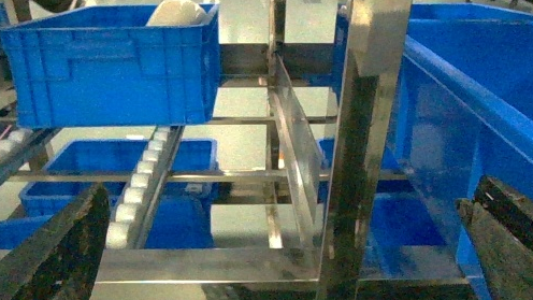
Q: Sideways, where's the large blue crate at (x=484, y=106) compared to the fingertips?
A: right: 16.3 cm
Q: Give the along-axis distance from the fingertip plane to the large blue crate at (x=484, y=106).
A: 19.9 cm
